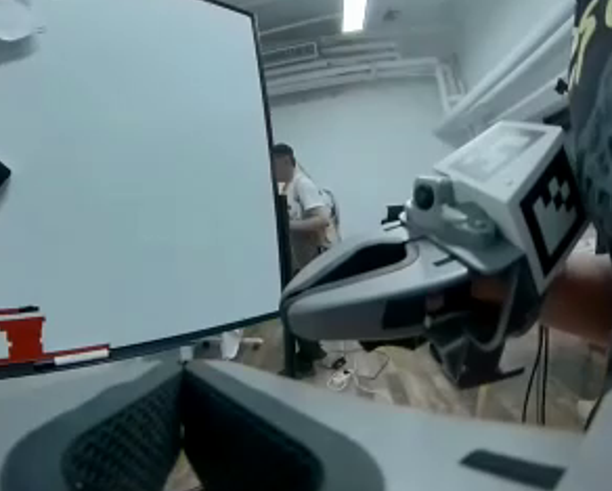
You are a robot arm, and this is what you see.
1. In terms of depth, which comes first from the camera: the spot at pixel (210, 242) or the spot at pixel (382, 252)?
the spot at pixel (382, 252)
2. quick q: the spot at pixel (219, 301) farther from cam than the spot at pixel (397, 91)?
no
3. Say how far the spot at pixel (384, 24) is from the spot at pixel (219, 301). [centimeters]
~376.2 cm
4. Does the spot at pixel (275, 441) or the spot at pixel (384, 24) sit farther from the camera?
the spot at pixel (384, 24)
